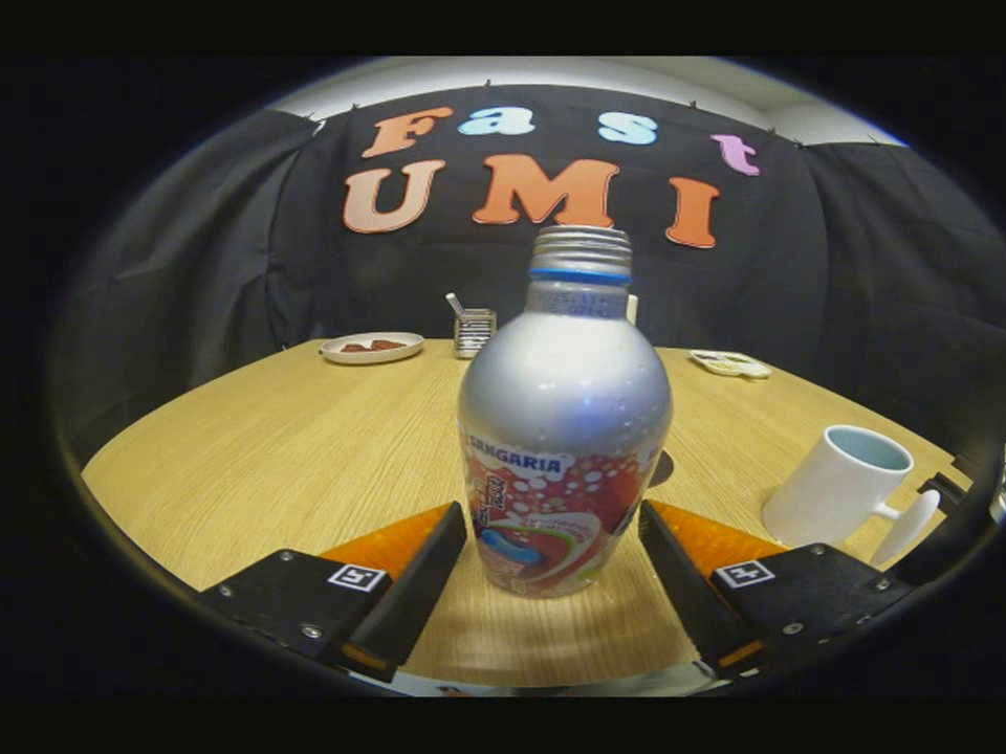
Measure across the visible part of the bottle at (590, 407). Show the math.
Physical size ≈ 6.9 cm
Edges: (458, 425), (671, 396)
Size in the image = √((671 − 458)² + (425 − 396)²) = 215 px
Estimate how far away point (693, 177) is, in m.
0.68
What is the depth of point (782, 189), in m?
0.63
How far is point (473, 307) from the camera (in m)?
0.87
